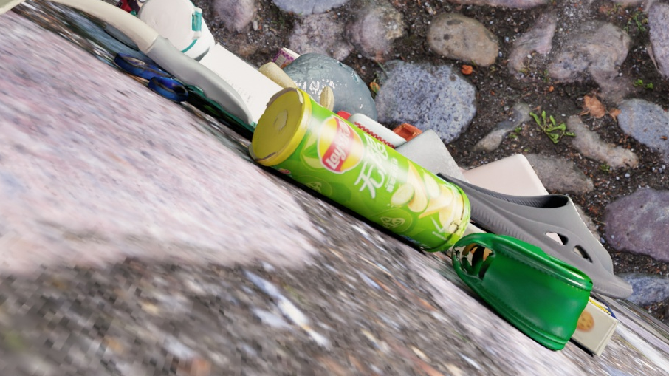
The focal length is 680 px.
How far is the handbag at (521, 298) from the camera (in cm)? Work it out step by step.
Edges: (453, 247), (576, 326)
Real size parallel to the image plane ≈ 13.5 cm
Apparent size = √((576 - 453)² + (326 - 247)²) = 146 px
Depth = focal length · real size / apparent size = 680 · 13.5 / 146 = 62.9 cm
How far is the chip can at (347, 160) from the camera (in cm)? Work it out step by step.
Edges: (259, 118), (467, 225)
Real size parallel to the image plane ≈ 21.2 cm
Apparent size = √((467 - 259)² + (225 - 118)²) = 234 px
Depth = focal length · real size / apparent size = 680 · 21.2 / 234 = 61.6 cm
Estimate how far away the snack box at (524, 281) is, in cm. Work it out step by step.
Edges: (455, 243), (609, 339)
Real size parallel to the image plane ≈ 20.9 cm
Apparent size = √((609 - 455)² + (339 - 243)²) = 181 px
Depth = focal length · real size / apparent size = 680 · 20.9 / 181 = 78.5 cm
